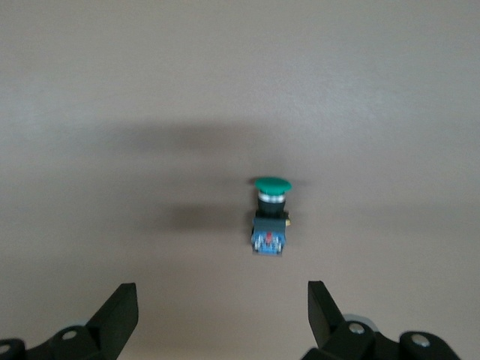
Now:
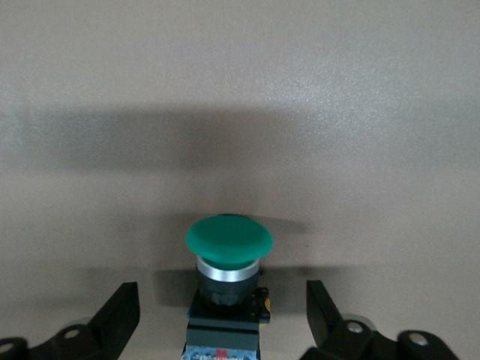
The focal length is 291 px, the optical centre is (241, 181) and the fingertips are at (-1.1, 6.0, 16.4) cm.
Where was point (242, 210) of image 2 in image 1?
[276, 174]
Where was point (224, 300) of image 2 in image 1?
[270, 211]
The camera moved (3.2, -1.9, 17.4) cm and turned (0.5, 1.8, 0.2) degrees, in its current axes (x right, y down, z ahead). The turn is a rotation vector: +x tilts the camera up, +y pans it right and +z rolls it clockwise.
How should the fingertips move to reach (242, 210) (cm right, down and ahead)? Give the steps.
In image 1: (276, 174)
Lens distortion: small
Without the rotation = (276, 174) rotated by (-0.5, -1.8, -0.2) degrees = (267, 176)
Disparity in y = 176 - 210 = -34 px
Pixels from centre = 176 - 181 = -5 px
Depth = (focal length * move down - pixels from centre * move ahead) / disparity = (291 * (-1.9) - (-5) * 17.4) / (-34) = (-552.9 - (-87)) / (-34) = -465.9 / (-34) = 13.7 cm
Right of the camera = (x - centre x) * depth / focal length = (242 - 241) * 13.7 / 291 = 0.0 cm
Down from the camera = (y - centre y) * depth / focal length = (210 - 181) * 13.7 / 291 = 1.4 cm
From the fingertips = (right, down, depth) - fingertips = (0.0, 1.4, 13.7) - (-1.1, 6.0, 16.4) = (1.1, -4.6, -2.7) cm
Would the fingertips close on that exact spot? no
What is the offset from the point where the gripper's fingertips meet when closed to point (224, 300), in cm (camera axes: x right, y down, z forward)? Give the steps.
In image 1: (270, 211)
Lens distortion: small
Without the rotation = (270, 211) rotated by (-0.5, -1.8, -0.2) degrees = (261, 213)
Disparity in y = 213 - 300 = -87 px
Pixels from centre = 213 - 181 = 32 px
Depth = (focal length * move down - pixels from centre * move ahead) / disparity = (291 * (-1.9) - 32 * 17.4) / (-87) = (-552.9 - 556.8) / (-87) = -1109.7 / (-87) = 12.8 cm
Right of the camera = (x - centre x) * depth / focal length = (224 - 241) * 12.8 / 291 = -0.7 cm
Down from the camera = (y - centre y) * depth / focal length = (300 - 181) * 12.8 / 291 = 5.2 cm
From the fingertips = (right, down, depth) - fingertips = (-0.7, 5.2, 12.8) - (-1.1, 6.0, 16.4) = (0.4, -0.8, -3.6) cm
Would the fingertips close on that exact spot? maybe
